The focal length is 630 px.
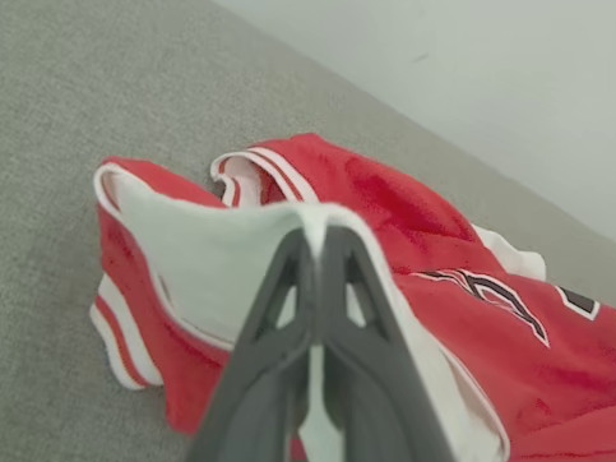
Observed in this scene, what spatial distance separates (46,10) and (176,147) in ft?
0.319

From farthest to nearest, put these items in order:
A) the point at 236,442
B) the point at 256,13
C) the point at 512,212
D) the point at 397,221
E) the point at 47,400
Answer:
the point at 256,13 → the point at 512,212 → the point at 397,221 → the point at 47,400 → the point at 236,442

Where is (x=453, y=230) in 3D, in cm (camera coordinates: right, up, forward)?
(7.5, 0.1, 31.5)

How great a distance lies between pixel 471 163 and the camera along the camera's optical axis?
0.507 metres

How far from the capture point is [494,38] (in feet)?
2.032

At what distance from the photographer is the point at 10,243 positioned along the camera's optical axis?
0.212 metres

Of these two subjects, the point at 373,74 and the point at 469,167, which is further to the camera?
the point at 373,74

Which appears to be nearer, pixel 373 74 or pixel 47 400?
pixel 47 400

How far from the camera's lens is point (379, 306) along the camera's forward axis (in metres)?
0.088

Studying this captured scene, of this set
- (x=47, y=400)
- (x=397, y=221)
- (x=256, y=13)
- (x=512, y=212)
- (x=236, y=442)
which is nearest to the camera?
(x=236, y=442)

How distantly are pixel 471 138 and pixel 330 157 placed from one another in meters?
0.441

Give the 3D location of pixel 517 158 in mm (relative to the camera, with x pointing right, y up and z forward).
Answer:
(247, 85, 720)

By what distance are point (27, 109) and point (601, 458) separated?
11.46 inches

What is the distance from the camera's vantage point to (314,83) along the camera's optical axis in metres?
0.427

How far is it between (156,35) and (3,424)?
235mm

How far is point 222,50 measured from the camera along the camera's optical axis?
0.379 meters

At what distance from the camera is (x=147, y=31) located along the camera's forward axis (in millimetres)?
340

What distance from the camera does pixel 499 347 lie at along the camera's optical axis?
0.281 meters

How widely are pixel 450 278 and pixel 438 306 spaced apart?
26 millimetres

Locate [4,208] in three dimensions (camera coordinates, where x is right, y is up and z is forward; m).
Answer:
(-0.108, 0.008, 0.218)

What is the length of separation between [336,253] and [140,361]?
0.418 ft

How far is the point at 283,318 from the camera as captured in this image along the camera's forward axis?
0.088m

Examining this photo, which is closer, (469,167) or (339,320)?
(339,320)
